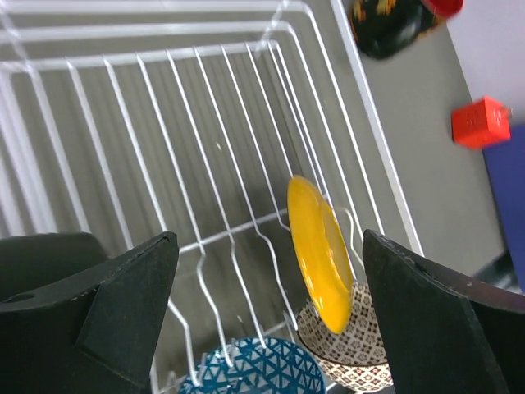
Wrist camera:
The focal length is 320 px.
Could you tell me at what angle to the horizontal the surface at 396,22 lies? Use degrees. 89
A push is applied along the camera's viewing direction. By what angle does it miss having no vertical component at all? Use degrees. 62
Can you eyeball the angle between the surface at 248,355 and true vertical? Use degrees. 72
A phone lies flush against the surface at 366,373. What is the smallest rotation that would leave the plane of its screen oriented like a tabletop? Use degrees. 52
